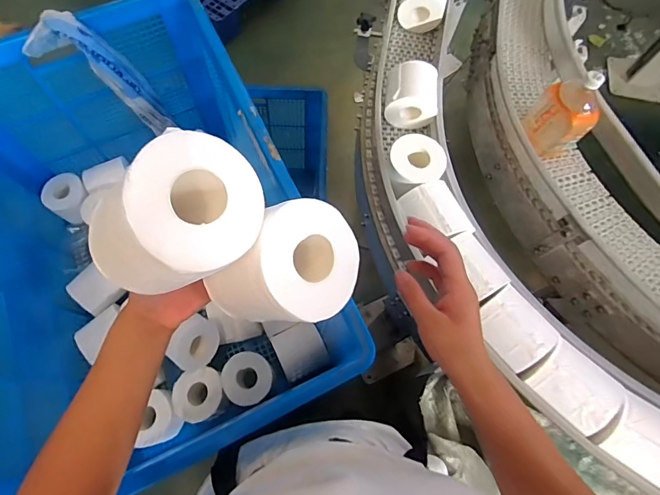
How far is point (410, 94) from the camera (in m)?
0.837
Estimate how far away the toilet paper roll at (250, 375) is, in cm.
89.2
